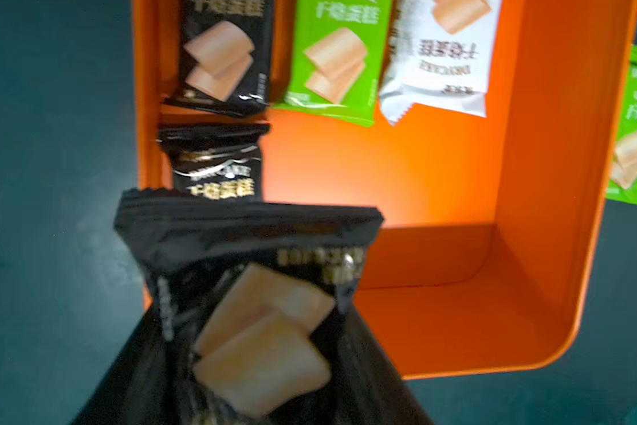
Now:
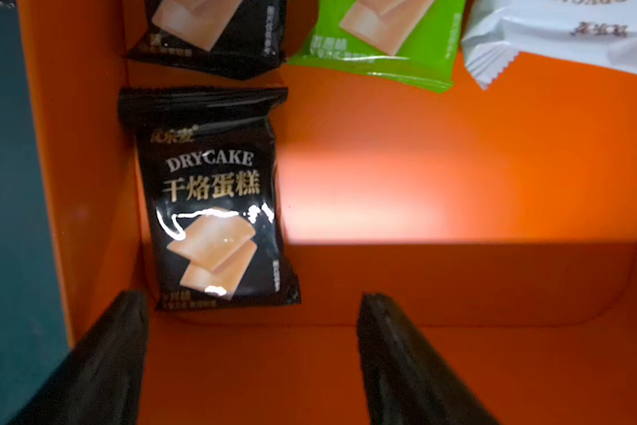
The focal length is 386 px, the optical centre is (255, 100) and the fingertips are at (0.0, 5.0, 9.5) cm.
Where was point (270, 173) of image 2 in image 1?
[259, 180]
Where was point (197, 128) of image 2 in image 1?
[212, 150]
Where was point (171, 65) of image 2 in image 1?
[194, 109]
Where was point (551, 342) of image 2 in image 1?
[444, 294]
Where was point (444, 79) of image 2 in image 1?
[369, 118]
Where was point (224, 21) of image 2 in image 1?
[234, 82]
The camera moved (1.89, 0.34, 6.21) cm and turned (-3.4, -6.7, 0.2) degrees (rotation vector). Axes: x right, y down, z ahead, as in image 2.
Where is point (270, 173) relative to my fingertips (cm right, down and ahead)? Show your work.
In image 1: (259, 180)
Lens distortion: small
With the camera's turn undone = (259, 180) rotated by (3.4, 6.7, -0.2) degrees = (304, 157)
Shift in x = 304 - 270 = 34 px
Pixels from centre = 304 - 255 = 49 px
Depth = (focal length * move right - pixels from centre * move ahead) / shift = (386 * 1.89 - 49 * 6.21) / 34 = (729.54 - 304.29) / 34 = 425.25 / 34 = 12.5 cm
Right of the camera ~ 0.5 cm
Down from the camera ~ 2.2 cm
From the fingertips = (right, down, depth) - fingertips = (0.5, 2.2, 12.5) - (0.0, 5.0, 9.5) = (0.5, -2.8, 3.0) cm
Is that point where the fingertips would close? no
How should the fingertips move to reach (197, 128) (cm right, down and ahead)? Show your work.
In image 1: (212, 150)
Lens distortion: small
With the camera's turn undone = (212, 150) rotated by (3.4, 6.7, -0.2) degrees = (258, 127)
Shift in x = 258 - 197 = 61 px
Pixels from centre = 258 - 255 = 3 px
Depth = (focal length * move right - pixels from centre * move ahead) / shift = (386 * 1.89 - 3 * 6.21) / 61 = (729.54 - 18.63) / 61 = 710.91 / 61 = 11.7 cm
Right of the camera = (x - centre x) * depth / focal length = (197 - 255) * 11.7 / 386 = -1.8 cm
Down from the camera = (y - centre y) * depth / focal length = (128 - 100) * 11.7 / 386 = 0.8 cm
From the fingertips = (right, down, depth) - fingertips = (-1.8, 0.8, 11.7) - (0.0, 5.0, 9.5) = (-1.8, -4.2, 2.2) cm
Is that point where the fingertips would close? no
